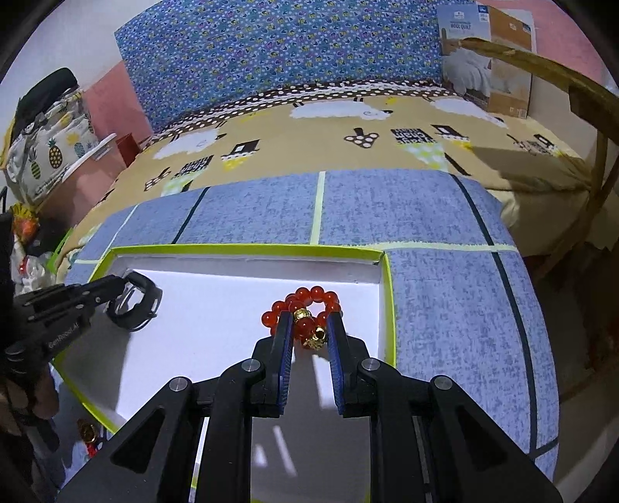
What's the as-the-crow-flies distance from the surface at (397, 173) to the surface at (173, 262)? Roughly 25 cm
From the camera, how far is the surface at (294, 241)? Roughly 20 cm
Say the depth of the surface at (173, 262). Roughly 19 cm
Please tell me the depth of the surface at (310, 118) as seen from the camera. Roughly 64 cm
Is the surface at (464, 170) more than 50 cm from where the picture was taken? No
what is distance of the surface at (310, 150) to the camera Roughly 47 cm
